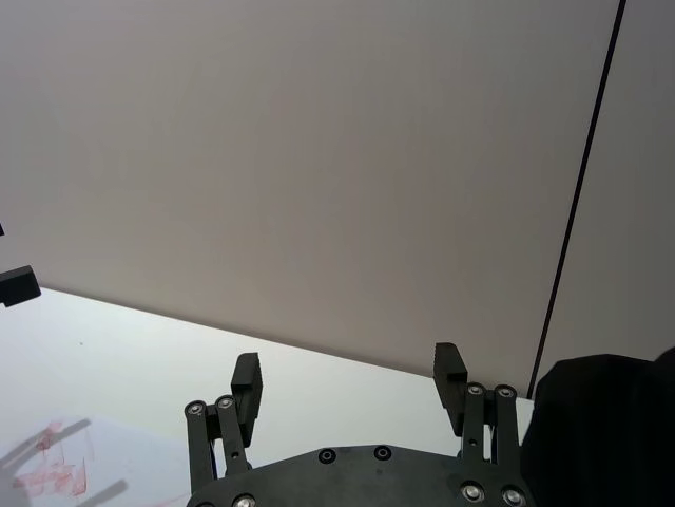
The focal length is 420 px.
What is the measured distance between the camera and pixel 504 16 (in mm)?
315

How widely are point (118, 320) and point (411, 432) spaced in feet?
1.28

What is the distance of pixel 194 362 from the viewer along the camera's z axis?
46.7 cm

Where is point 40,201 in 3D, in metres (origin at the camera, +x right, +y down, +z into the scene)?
(-0.401, -0.072, 0.559)

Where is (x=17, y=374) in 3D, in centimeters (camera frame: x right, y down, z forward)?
(-34.6, 13.1, 44.7)

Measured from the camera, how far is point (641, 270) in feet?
1.15

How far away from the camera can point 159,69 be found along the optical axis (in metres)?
0.43

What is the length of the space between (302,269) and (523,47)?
0.29 metres

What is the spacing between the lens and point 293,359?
18.72 inches

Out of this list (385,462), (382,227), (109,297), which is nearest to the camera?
(385,462)

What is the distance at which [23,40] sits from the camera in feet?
1.54

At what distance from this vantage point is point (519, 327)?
404mm

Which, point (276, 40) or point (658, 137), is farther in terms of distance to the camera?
point (276, 40)

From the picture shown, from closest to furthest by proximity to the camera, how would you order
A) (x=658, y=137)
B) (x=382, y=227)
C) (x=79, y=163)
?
(x=658, y=137)
(x=382, y=227)
(x=79, y=163)

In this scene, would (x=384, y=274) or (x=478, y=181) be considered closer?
(x=478, y=181)

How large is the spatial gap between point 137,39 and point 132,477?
41.6 centimetres

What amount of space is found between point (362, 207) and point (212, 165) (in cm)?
17.2

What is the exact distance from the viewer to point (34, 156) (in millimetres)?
532

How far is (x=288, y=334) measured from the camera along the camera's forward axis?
50.0 centimetres

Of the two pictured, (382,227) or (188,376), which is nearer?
(382,227)

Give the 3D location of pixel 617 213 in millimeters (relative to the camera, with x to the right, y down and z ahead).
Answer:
(232, -33, 339)

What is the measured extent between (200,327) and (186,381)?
9.5 centimetres

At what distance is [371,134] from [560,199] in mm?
172
